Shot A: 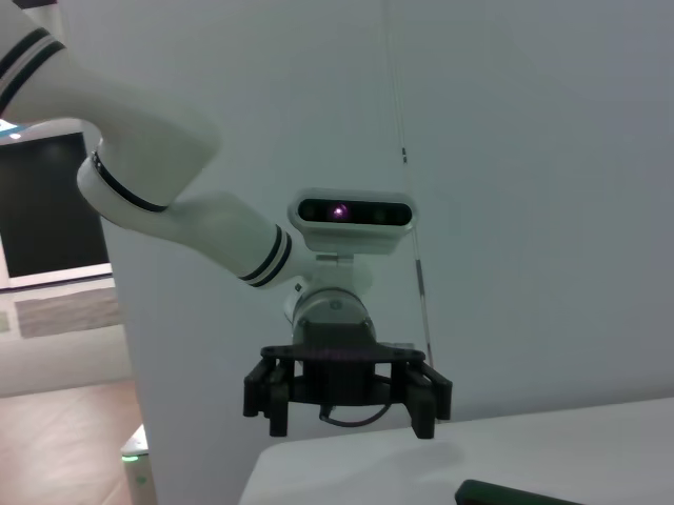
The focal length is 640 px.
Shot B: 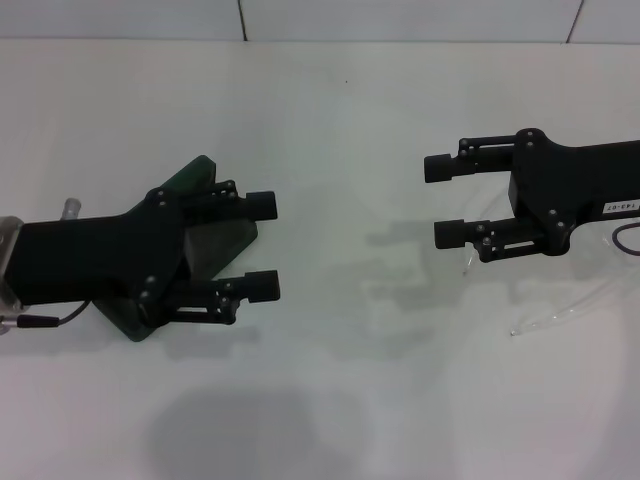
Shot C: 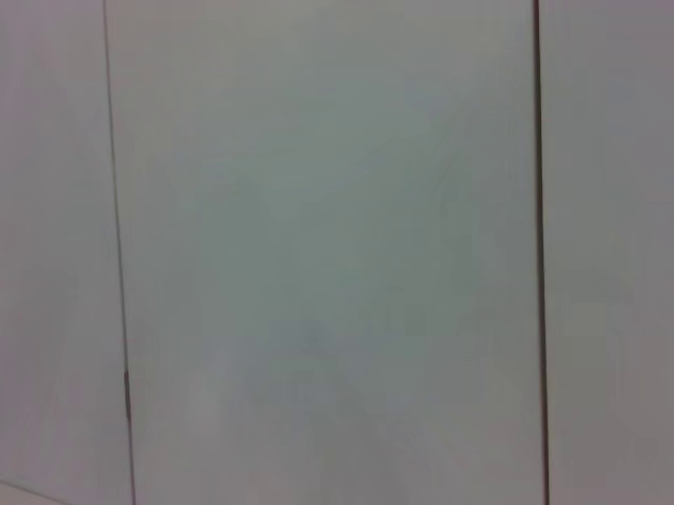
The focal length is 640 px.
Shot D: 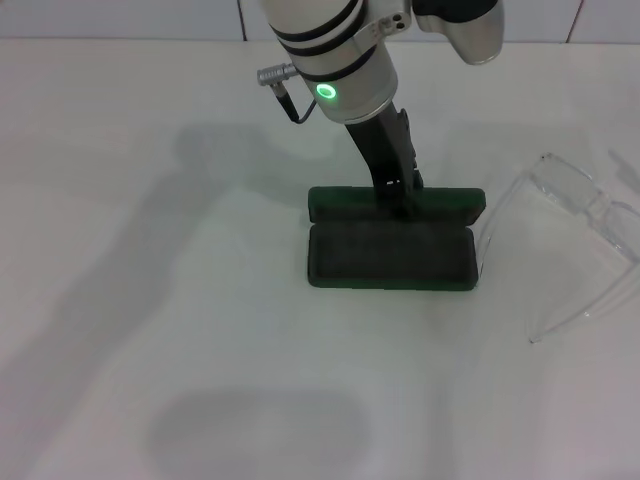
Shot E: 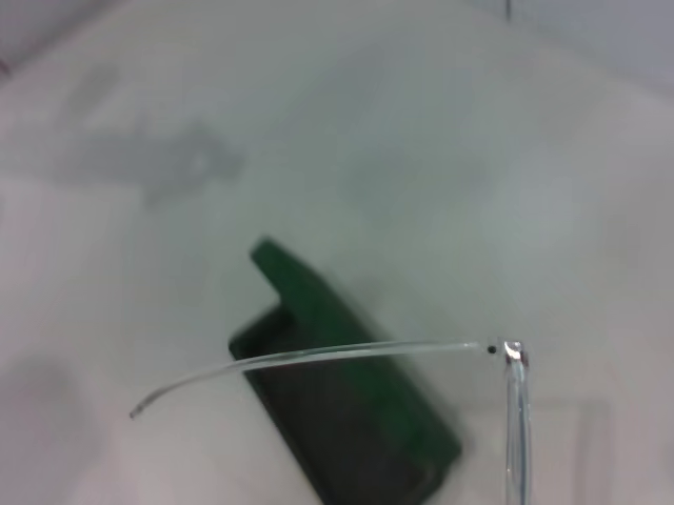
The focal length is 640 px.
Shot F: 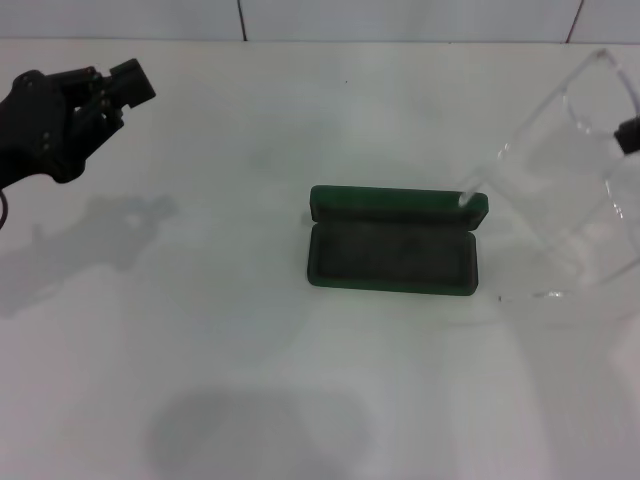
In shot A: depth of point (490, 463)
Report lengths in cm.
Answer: 64.5
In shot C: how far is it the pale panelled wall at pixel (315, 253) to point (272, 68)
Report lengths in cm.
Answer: 14.3
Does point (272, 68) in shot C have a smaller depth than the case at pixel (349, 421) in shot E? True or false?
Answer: false
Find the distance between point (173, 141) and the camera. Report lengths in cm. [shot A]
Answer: 48.6
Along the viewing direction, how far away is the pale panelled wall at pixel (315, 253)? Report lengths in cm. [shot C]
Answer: 47.1
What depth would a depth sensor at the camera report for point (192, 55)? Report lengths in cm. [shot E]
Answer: 67.9
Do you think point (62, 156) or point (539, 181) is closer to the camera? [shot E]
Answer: point (539, 181)
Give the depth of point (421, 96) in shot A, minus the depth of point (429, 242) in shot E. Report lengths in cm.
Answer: 25.6
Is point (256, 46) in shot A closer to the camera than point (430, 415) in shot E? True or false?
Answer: false
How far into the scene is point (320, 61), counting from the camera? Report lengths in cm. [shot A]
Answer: 71.9
